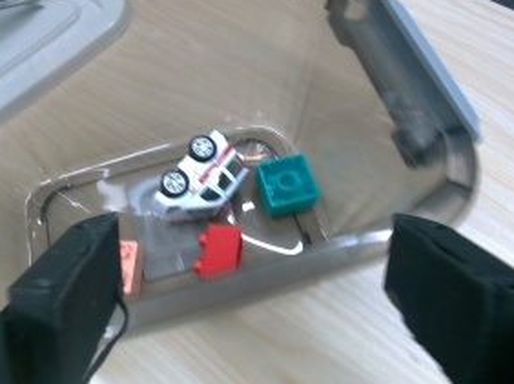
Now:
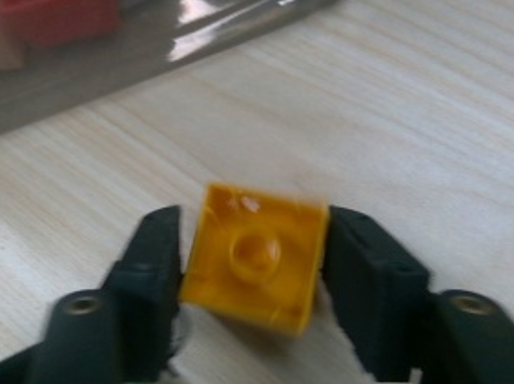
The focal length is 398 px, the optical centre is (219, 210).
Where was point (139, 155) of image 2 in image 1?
[200, 360]
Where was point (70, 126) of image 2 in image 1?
[160, 336]
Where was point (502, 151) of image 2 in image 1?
[397, 380]
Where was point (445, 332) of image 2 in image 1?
on the gripper
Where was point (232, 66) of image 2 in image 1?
[255, 310]
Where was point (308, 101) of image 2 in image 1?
[297, 337]
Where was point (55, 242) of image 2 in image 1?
out of view
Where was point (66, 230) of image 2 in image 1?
out of view
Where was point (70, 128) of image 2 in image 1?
[160, 337]
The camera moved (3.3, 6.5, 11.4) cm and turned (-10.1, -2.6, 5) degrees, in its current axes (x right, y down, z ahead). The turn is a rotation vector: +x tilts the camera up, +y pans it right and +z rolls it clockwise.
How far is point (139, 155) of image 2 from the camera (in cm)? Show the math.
In image 1: (200, 360)
Lens distortion: small
With the camera's turn undone = (200, 360) rotated by (10.1, 2.6, -5) degrees = (228, 284)
Parallax in y = 284 - 155 = 129 px
Pixels from centre = 284 - 210 = 74 px
Depth = (focal length * move down - pixels from centre * move ahead) / parallax = (398 * 6.5 - 74 * 11.4) / 129 = (2587 - 843.6) / 129 = 1743.4 / 129 = 13.5 cm
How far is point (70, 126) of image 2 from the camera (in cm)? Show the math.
In image 1: (160, 336)
Lens distortion: small
With the camera's turn undone = (160, 336) rotated by (10.1, 2.6, -5) degrees = (188, 265)
Parallax in y = 265 - 126 = 139 px
Pixels from centre = 265 - 210 = 55 px
Depth = (focal length * move down - pixels from centre * move ahead) / parallax = (398 * 6.5 - 55 * 11.4) / 139 = (2587 - 627) / 139 = 1960 / 139 = 14.1 cm
